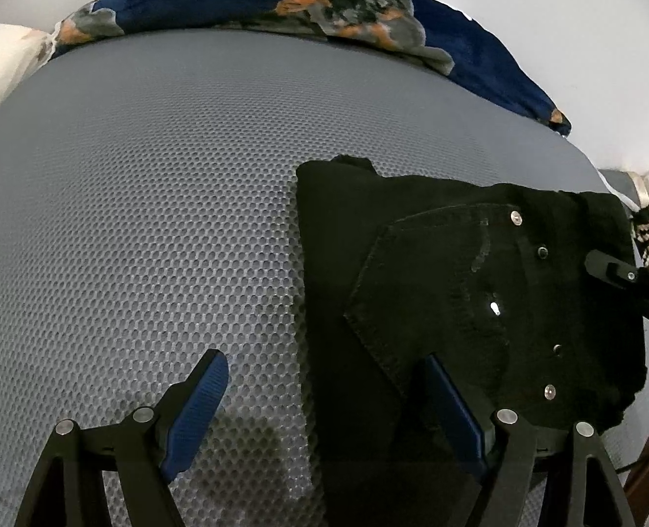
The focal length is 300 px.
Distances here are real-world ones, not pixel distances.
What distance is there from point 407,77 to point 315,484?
0.458 metres

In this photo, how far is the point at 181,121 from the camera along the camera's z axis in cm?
21.7

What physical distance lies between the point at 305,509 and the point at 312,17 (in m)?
0.522

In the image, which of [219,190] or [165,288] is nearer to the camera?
[165,288]

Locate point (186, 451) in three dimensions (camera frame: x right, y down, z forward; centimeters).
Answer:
(-4.0, 5.3, 6.8)

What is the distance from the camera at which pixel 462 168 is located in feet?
0.897

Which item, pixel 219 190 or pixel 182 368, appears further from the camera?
pixel 219 190

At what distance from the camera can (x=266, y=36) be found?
0.336 m

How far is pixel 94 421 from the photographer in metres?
0.107

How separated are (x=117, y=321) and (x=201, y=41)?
374 millimetres

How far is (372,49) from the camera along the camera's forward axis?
38.5 centimetres

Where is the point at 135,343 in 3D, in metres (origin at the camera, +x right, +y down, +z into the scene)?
(-0.100, 0.042, 0.133)

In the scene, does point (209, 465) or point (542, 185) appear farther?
point (542, 185)

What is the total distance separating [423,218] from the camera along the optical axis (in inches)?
5.74

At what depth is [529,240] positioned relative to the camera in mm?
146

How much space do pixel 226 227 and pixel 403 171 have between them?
15.2cm

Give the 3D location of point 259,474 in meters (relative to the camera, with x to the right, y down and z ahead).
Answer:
(-0.032, 0.102, 0.118)

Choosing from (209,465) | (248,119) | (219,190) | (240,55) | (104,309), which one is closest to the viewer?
(209,465)

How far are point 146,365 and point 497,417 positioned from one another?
15.5 centimetres

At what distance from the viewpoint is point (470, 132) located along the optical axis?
1.051ft

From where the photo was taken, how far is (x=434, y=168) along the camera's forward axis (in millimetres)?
258

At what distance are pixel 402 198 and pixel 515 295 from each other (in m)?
0.079

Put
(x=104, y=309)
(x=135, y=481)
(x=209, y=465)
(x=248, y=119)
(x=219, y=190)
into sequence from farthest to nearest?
1. (x=248, y=119)
2. (x=219, y=190)
3. (x=104, y=309)
4. (x=209, y=465)
5. (x=135, y=481)
